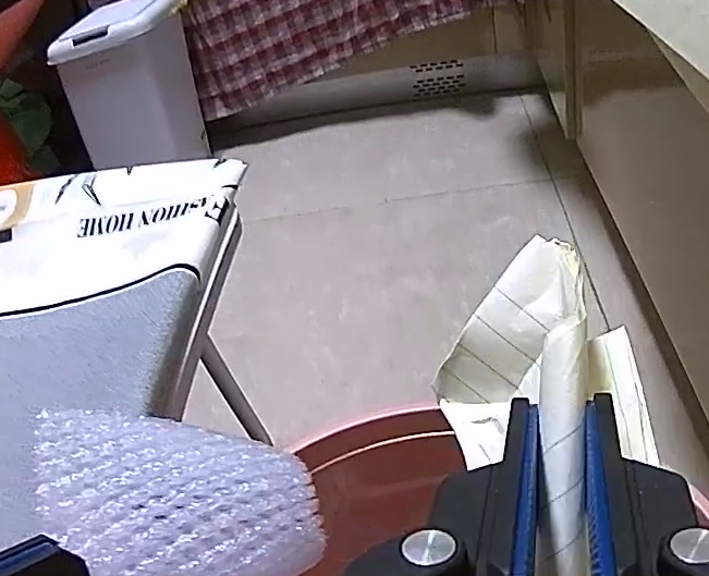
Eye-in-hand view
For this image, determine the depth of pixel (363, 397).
About 0.724 m
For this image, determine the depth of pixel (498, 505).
About 0.089 m
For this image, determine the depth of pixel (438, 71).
About 1.224 m
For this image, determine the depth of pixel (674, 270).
About 0.497 m
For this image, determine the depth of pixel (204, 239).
About 0.399 m
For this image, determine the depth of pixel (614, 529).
About 0.080 m
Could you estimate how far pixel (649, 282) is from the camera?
About 0.581 m
